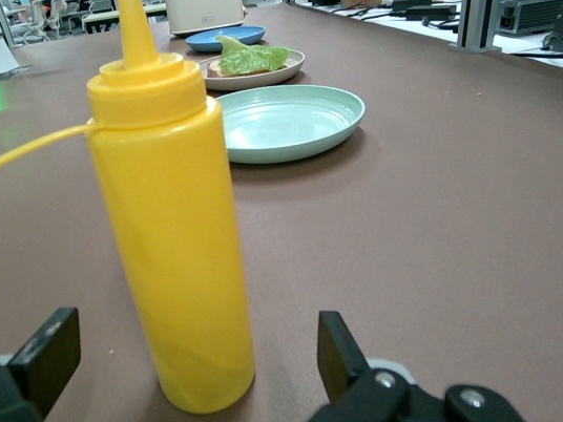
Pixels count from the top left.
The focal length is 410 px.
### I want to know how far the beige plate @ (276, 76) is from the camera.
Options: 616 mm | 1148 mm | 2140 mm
616 mm

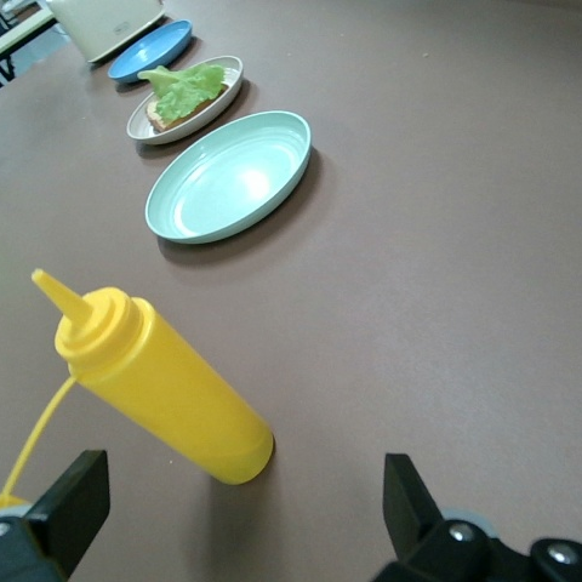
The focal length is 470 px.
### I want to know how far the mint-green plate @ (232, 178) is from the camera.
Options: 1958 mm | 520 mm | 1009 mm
520 mm

